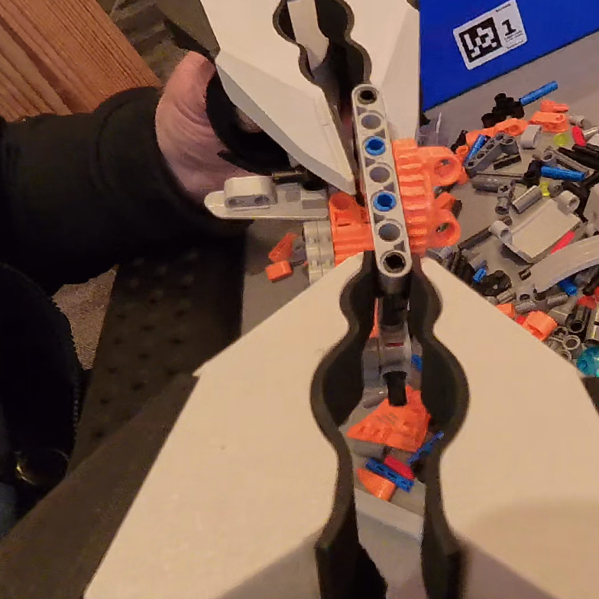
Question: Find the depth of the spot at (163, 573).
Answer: Around 6.8 centimeters.

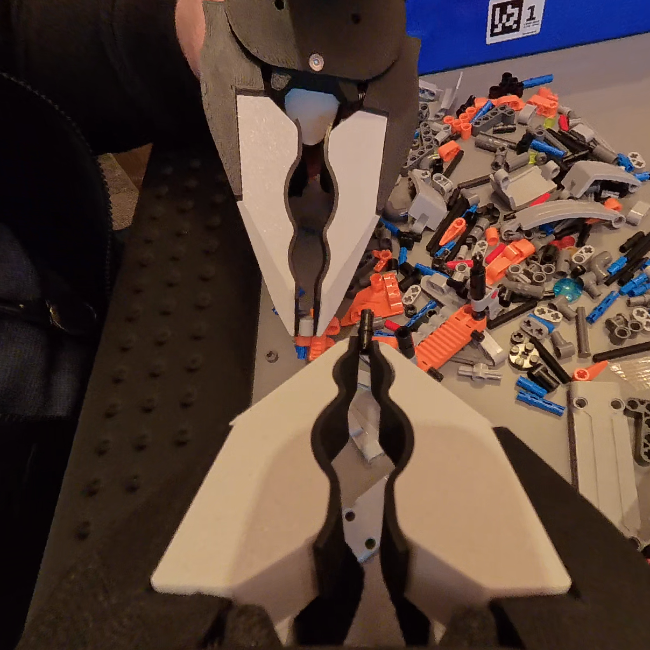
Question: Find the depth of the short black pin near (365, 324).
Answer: Around 15.0 centimeters.

